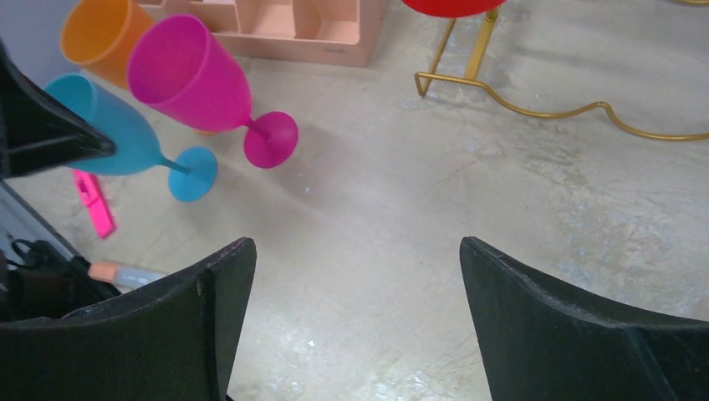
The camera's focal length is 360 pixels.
fingertips to the orange cup at pixel <107, 24> along approach axis (metres) = 0.293
the orange cup at pixel <107, 24> side relative to gripper (left/right) = left
